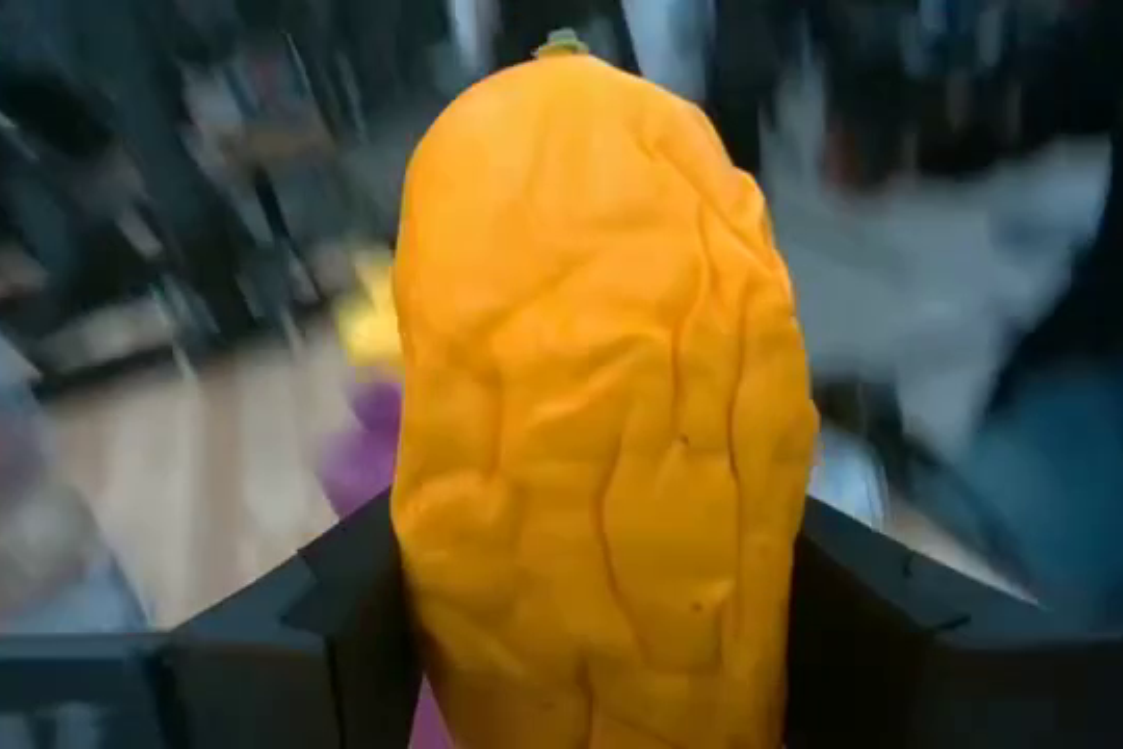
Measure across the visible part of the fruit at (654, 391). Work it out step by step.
Physical size ≈ 4.6 cm
Opposite edges: (402, 431), (808, 367)
Size in pixels = √((808 - 402)² + (431 - 367)²) = 411 px
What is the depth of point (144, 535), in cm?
46.9
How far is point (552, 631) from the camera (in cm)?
7.2
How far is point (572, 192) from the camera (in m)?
0.073
